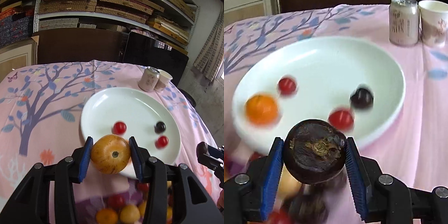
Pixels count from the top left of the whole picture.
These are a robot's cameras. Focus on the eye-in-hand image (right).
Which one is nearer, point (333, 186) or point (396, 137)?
point (333, 186)

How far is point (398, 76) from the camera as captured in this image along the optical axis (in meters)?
0.268

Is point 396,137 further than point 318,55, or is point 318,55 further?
point 318,55

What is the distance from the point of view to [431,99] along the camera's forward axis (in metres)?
0.264

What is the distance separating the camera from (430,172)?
0.195 meters

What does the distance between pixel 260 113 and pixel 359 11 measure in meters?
0.425

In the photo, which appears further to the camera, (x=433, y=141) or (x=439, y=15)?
(x=439, y=15)

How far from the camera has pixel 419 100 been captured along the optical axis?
26.9 centimetres

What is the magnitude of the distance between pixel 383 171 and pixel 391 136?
0.050 meters

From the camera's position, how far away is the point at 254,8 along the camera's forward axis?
108.0 centimetres

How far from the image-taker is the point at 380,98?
0.272 m

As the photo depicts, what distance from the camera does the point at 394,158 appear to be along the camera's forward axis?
8.58 inches

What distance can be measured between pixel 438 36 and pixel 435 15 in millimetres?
47

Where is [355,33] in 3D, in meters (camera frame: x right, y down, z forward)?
(0.047, -0.179, 0.423)

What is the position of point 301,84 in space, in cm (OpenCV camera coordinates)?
(-5.7, -4.5, 31.9)

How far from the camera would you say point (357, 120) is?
9.98 inches

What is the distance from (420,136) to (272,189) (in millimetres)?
200

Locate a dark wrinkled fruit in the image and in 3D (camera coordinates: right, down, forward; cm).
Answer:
(315, 151), at (-1.2, 2.3, 11.2)
